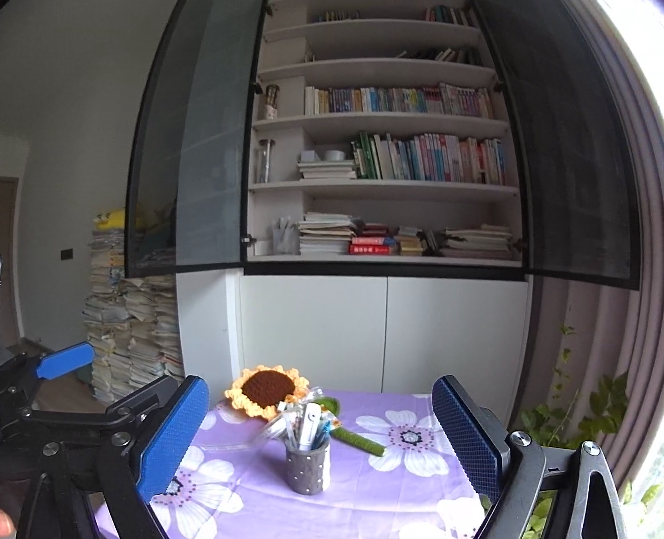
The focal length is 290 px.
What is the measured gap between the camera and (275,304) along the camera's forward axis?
997mm

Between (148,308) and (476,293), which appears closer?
(476,293)

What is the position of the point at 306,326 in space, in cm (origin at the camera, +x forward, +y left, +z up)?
(98.3, 8.8, -19.7)

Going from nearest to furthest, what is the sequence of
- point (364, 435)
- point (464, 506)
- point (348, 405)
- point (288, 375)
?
point (464, 506) < point (364, 435) < point (348, 405) < point (288, 375)

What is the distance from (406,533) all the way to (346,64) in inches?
55.46

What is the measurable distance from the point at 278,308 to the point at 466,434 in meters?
0.947

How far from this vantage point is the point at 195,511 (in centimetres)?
28.2

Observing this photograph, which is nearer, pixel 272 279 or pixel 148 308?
pixel 272 279

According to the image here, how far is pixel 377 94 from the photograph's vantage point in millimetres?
1077

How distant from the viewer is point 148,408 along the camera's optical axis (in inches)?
4.46

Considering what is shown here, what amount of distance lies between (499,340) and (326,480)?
0.796 m

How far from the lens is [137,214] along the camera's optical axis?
54.6 cm

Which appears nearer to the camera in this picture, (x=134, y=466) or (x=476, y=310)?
(x=134, y=466)

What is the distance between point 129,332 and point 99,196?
3.996ft

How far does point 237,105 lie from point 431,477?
1.257 meters

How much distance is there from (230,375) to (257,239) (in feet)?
1.746

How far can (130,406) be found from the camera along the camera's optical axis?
0.106 metres

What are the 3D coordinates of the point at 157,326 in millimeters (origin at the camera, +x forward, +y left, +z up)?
(1113, 789, -243)

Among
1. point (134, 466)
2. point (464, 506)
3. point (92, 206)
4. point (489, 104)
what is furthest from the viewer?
point (92, 206)

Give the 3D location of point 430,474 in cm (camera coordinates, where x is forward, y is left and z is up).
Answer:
(39.6, -18.1, -35.9)

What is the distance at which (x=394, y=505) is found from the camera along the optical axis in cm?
32.8

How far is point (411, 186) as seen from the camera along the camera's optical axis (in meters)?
0.971

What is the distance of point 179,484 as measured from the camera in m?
0.334
